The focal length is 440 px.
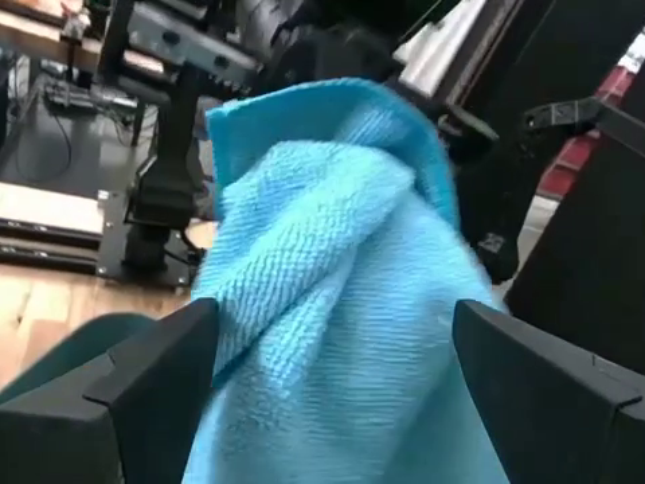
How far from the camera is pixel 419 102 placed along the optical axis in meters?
0.188

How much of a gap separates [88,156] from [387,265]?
7.869 feet

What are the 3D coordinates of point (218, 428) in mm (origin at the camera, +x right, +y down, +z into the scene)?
(-26, 46, 105)

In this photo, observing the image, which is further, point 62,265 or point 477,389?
point 62,265

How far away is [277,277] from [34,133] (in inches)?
97.69

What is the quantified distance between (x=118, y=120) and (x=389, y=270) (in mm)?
2759

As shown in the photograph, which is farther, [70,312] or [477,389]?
[70,312]

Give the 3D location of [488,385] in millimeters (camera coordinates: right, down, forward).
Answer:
(34, 30, 92)

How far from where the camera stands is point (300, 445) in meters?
0.109

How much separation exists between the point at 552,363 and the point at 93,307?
0.579 metres

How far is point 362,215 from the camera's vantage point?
0.112m

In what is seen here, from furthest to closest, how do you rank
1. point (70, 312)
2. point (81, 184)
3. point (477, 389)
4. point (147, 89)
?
point (81, 184) > point (70, 312) > point (147, 89) > point (477, 389)

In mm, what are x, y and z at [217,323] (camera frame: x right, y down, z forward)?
(-25, 19, 103)

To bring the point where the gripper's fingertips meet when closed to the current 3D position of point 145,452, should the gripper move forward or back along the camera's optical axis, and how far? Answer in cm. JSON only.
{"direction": "back", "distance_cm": 4.4}

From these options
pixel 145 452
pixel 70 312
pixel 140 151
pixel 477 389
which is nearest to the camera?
pixel 145 452

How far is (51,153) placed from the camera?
6.661 feet

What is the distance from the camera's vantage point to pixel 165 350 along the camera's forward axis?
0.241 ft

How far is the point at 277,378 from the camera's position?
0.334 feet

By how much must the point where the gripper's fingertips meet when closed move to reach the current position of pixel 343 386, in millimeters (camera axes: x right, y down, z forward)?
(1, 17, 1)

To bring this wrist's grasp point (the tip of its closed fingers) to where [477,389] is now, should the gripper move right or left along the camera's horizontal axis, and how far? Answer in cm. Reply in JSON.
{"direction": "right", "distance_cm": 2.9}

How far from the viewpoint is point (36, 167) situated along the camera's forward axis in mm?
1895

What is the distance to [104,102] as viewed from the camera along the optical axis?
2.428 m

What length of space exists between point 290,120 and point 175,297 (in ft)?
1.770

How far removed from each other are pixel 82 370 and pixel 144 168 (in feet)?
1.704

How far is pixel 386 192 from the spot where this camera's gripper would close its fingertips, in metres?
0.037

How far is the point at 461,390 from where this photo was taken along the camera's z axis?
119mm
